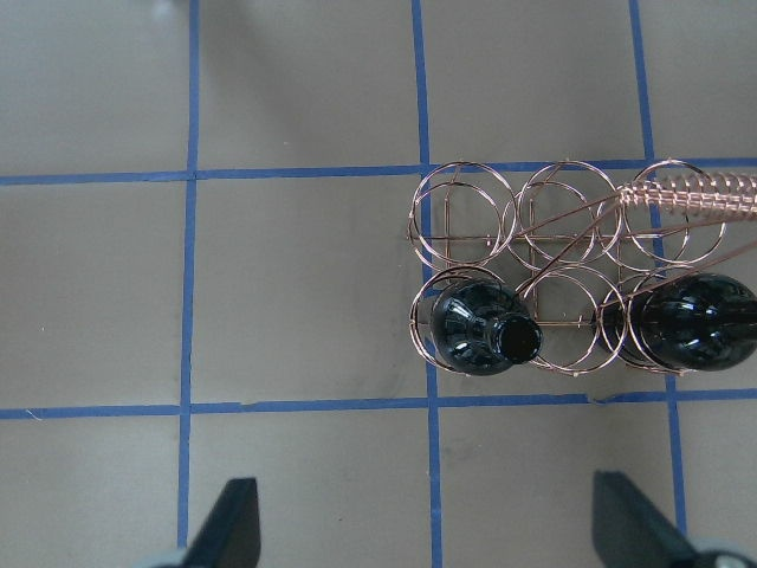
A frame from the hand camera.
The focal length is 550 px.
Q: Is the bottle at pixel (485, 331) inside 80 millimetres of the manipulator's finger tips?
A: no
